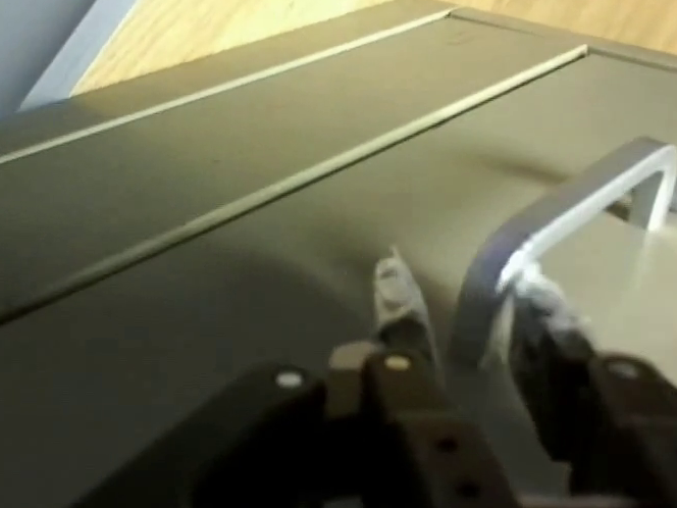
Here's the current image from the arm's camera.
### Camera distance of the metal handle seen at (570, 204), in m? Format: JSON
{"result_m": 0.181}

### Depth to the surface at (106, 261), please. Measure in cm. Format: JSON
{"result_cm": 20.6}

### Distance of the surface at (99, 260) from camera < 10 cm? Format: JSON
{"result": false}

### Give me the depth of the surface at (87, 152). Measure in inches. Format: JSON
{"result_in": 10.4}

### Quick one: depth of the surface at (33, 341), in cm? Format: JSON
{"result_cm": 17.7}

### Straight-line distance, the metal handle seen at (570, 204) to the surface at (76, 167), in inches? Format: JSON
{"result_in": 6.5}

